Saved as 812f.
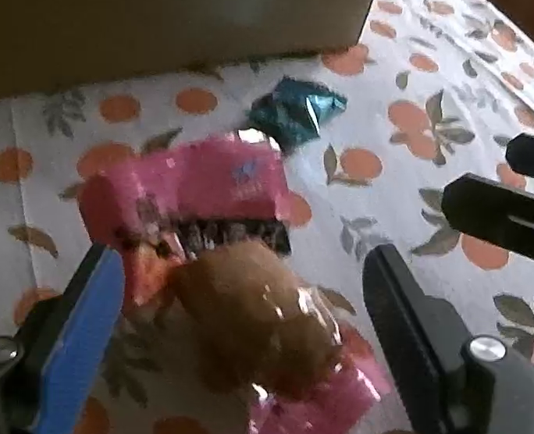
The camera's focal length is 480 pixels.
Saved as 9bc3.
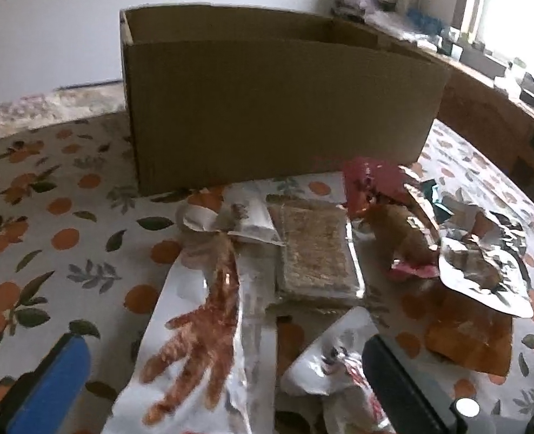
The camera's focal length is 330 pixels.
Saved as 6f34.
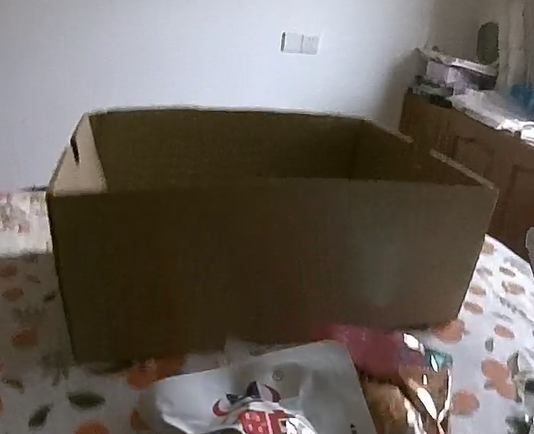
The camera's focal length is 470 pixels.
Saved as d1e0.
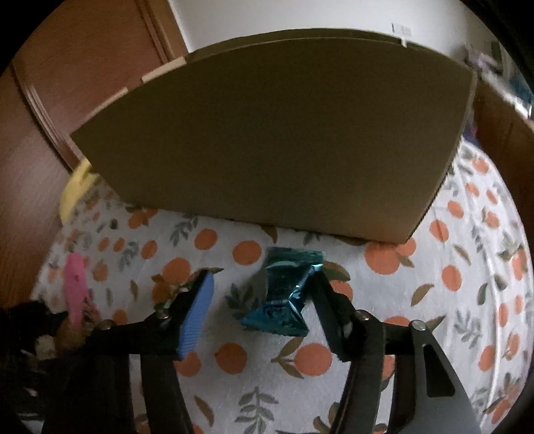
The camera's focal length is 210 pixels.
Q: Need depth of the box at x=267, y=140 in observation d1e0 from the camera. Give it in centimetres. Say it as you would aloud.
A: Nine centimetres.
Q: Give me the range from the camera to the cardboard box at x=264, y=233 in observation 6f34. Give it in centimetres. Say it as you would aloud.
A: Twenty-eight centimetres.
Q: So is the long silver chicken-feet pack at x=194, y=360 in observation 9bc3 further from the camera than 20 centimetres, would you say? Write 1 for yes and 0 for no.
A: 0
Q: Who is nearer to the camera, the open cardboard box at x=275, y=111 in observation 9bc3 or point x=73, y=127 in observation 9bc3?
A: The open cardboard box at x=275, y=111 in observation 9bc3.
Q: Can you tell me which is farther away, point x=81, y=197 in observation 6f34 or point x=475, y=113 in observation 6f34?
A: Point x=475, y=113 in observation 6f34.
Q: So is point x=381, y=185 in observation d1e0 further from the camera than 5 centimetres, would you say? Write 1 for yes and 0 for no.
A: 1
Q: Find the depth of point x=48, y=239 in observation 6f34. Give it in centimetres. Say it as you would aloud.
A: One hundred one centimetres.
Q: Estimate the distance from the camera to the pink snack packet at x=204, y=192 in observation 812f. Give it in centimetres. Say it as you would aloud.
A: Sixteen centimetres.
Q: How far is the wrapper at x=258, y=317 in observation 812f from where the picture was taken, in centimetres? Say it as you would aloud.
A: Fourteen centimetres.
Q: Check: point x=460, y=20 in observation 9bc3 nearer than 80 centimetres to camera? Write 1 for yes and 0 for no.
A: 0
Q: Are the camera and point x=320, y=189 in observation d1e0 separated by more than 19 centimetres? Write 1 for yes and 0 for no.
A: 0
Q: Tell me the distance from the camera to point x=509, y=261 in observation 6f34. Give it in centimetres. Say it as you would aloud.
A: Fifty-one centimetres.
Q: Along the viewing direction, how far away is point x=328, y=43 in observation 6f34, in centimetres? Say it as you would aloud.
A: Two hundred twelve centimetres.
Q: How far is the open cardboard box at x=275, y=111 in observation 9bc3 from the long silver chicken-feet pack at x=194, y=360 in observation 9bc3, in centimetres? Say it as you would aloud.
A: Eighteen centimetres.
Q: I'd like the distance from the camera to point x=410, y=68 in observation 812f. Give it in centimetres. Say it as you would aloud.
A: Twenty-nine centimetres.
